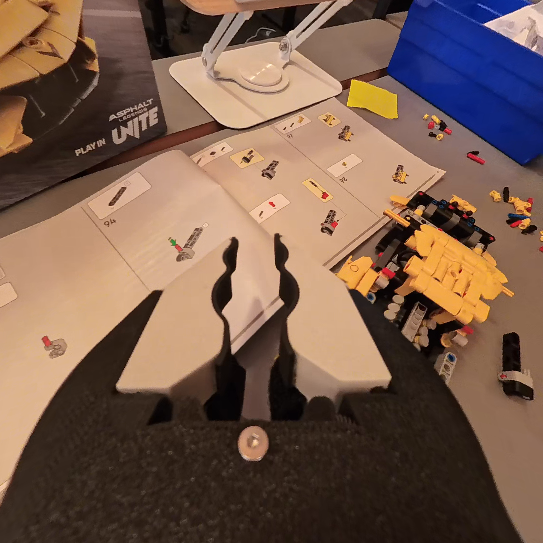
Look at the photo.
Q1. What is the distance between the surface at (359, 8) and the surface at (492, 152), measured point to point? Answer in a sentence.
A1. I'd say 292.6 centimetres.

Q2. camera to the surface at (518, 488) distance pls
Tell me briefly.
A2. Looks like 19.5 centimetres.

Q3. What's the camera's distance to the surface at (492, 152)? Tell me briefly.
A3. Depth: 38.7 centimetres.

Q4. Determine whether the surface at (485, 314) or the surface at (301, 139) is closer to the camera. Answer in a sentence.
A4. The closer one is the surface at (485, 314).

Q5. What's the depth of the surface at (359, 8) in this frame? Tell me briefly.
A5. 227.5 centimetres or so.

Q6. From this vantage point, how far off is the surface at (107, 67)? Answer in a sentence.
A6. I'd say 20.5 centimetres.

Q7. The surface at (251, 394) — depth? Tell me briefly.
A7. Roughly 18.9 centimetres from the viewpoint.

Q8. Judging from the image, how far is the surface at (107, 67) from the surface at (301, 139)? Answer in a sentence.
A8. I'd say 21.3 centimetres.

